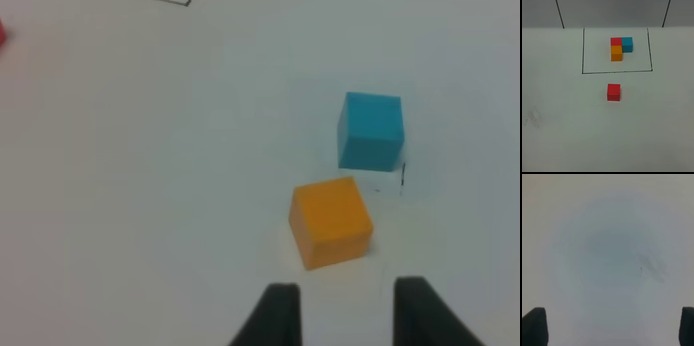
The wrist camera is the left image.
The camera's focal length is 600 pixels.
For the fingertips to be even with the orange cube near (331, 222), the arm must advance 22.6 centimetres.
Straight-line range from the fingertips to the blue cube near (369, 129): 30.2 centimetres.
